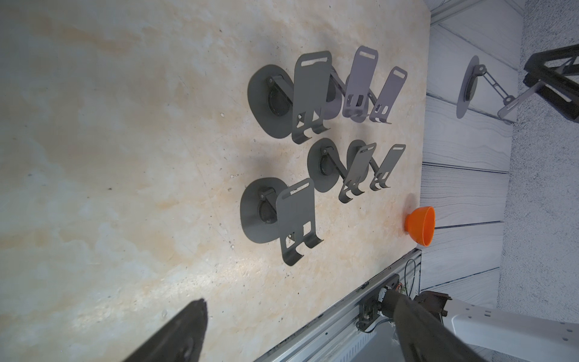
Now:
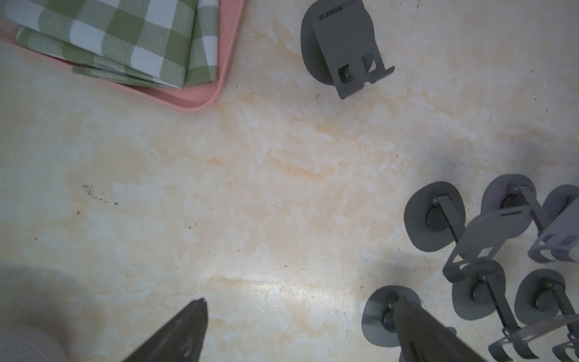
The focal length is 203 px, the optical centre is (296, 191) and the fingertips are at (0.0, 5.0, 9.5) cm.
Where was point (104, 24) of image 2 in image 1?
out of view
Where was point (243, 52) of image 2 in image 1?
out of view
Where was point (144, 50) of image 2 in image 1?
out of view
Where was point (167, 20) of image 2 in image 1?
out of view
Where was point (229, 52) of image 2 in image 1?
out of view
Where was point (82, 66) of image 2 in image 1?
out of view
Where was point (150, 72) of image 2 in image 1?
out of view
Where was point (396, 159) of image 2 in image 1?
[220, 34]
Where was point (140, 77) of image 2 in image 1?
out of view
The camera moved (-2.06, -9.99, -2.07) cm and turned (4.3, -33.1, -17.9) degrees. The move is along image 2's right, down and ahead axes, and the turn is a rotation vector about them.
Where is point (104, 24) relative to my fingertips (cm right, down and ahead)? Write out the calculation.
Match in image 1: out of view, so can't triangulate
Depth by eye ≈ 17.6 cm
Right of the camera ≈ -16.6 cm
Down from the camera ≈ -13.6 cm
Offset = (right, down, depth) - fingertips = (-16.6, -13.6, 17.6) - (0.0, 5.0, 9.5) = (-16.6, -18.6, 8.1) cm
Between the fingers? no
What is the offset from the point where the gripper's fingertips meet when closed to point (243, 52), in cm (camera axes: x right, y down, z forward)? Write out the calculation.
Match in image 1: out of view, so can't triangulate
Depth by eye ≈ 20.9 cm
Right of the camera ≈ -5.4 cm
Down from the camera ≈ -13.5 cm
Offset = (right, down, depth) - fingertips = (-5.4, -13.5, 20.9) - (0.0, 5.0, 9.5) = (-5.4, -18.5, 11.4) cm
Between the fingers? no
